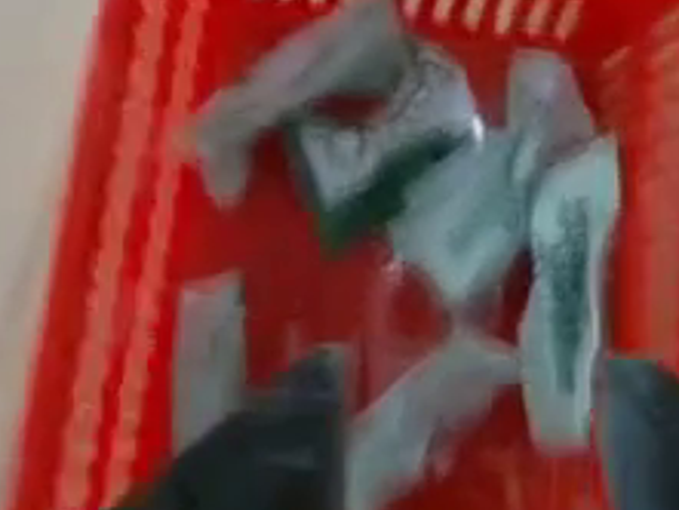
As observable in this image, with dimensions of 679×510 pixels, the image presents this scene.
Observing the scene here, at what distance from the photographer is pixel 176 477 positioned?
0.078m

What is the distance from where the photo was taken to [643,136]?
204 millimetres

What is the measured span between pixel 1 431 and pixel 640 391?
6.20 inches

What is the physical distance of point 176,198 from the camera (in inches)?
8.27

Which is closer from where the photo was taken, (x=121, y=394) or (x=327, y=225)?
(x=121, y=394)

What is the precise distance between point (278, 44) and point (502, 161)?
0.058 m

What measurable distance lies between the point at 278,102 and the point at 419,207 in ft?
0.124

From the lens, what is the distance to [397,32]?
0.220 metres

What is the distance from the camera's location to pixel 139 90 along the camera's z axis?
0.184 meters

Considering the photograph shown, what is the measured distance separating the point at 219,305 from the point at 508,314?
2.47 inches

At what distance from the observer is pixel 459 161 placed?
0.719 ft

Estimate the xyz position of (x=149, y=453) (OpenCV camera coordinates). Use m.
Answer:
(-0.037, 0.039, 0.198)

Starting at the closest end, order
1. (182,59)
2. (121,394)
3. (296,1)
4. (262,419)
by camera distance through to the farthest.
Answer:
(262,419), (121,394), (182,59), (296,1)

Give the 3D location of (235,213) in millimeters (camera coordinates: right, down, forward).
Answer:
(-23, -9, 222)

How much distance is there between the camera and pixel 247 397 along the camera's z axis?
211 mm

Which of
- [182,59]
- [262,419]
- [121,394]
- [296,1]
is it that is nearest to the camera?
[262,419]

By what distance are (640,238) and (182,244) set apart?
0.096 m

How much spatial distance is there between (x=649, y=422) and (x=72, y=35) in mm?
180

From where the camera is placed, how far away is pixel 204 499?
0.243 ft

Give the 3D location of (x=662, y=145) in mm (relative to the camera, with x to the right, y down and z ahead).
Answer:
(65, -22, 195)

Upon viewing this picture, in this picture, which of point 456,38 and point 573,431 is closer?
point 573,431

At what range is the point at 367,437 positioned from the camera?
7.94 inches

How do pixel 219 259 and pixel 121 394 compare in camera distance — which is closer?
pixel 121 394
